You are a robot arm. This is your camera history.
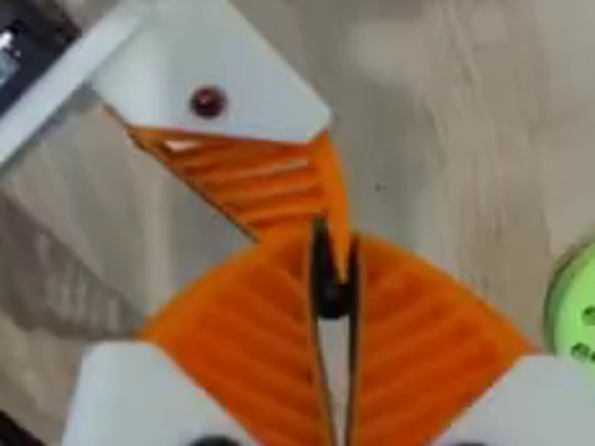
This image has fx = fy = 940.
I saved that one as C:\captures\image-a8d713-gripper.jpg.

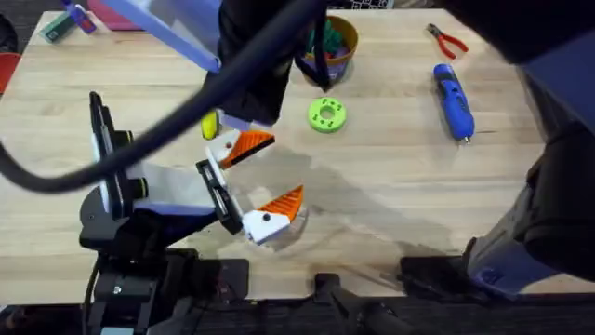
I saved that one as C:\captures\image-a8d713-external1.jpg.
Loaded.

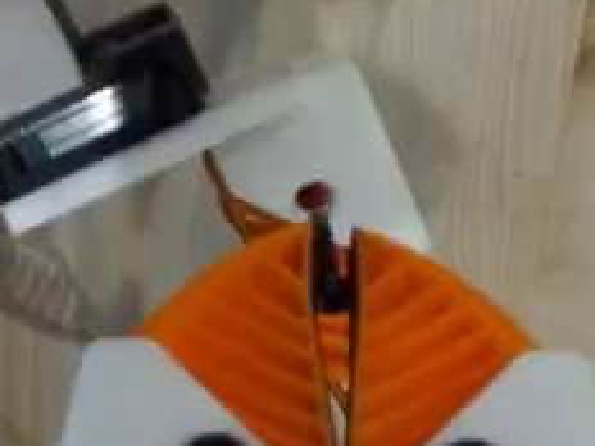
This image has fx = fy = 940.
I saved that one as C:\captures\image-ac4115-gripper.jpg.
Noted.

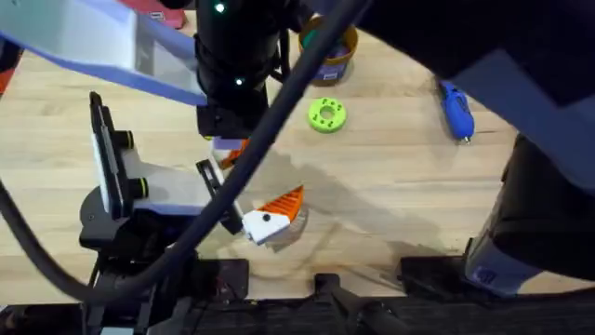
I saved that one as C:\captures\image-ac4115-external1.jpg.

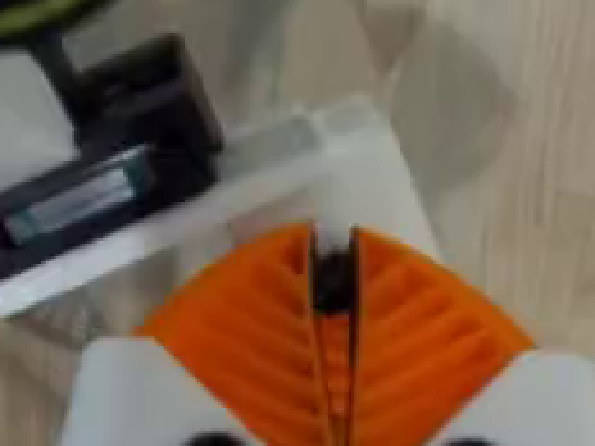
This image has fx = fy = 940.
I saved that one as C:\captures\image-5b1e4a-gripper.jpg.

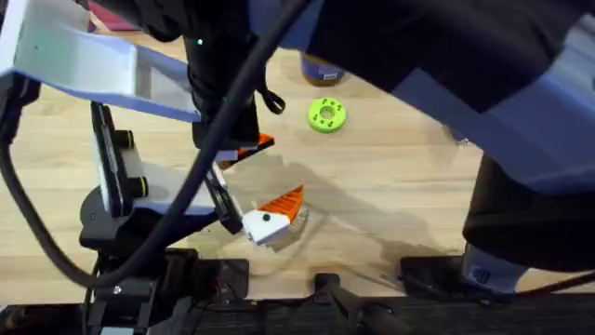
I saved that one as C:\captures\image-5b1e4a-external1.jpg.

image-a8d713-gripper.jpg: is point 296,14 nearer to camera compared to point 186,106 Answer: no
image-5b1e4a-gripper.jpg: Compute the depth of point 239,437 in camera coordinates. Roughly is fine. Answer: 141 mm
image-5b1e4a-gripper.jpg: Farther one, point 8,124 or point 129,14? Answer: point 129,14
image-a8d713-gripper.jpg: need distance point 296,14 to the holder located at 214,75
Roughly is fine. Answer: 181 mm
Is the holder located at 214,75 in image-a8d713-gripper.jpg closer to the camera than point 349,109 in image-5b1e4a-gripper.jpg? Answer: no
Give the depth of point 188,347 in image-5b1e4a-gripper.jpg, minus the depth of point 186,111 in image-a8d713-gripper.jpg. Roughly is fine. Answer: -75 mm
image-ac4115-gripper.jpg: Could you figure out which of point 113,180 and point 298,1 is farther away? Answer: point 298,1
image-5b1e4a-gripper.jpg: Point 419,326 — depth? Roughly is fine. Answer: 171 mm
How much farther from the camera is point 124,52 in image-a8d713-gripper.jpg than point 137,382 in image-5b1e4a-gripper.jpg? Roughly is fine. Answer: 78 mm
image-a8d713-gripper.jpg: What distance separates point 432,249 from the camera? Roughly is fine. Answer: 445 mm
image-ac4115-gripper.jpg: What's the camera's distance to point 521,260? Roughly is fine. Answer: 428 mm
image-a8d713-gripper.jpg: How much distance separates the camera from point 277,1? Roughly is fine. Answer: 408 mm
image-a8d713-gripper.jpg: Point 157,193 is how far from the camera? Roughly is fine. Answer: 428 mm
